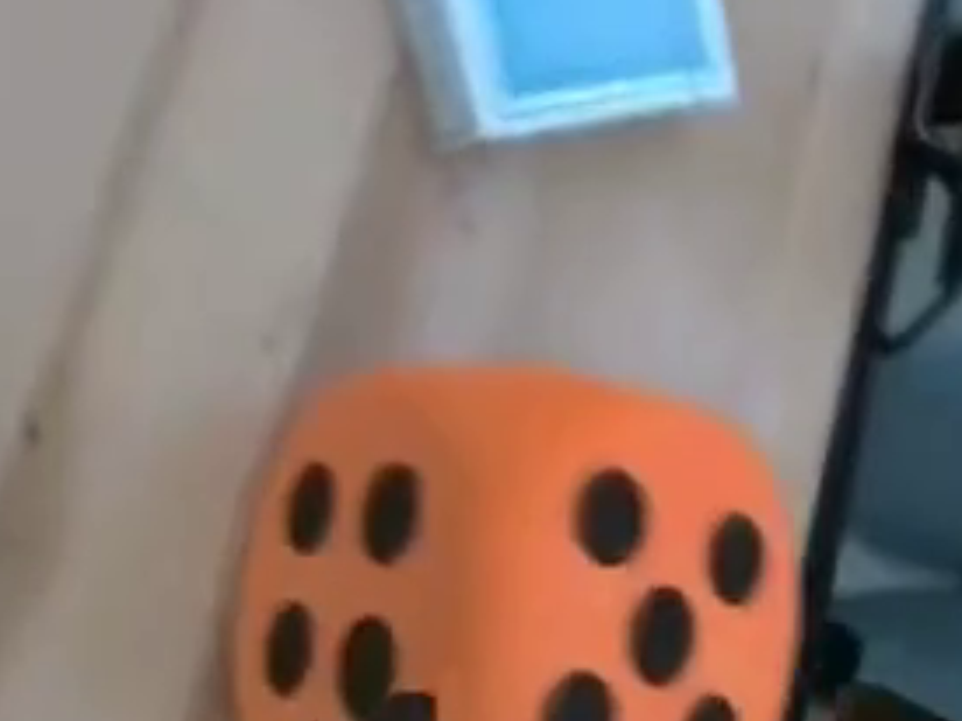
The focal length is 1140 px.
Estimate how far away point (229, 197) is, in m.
0.220
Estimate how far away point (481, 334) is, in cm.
26.2
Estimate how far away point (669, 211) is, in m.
0.305
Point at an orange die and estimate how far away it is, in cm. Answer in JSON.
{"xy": [519, 561], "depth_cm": 16.8}
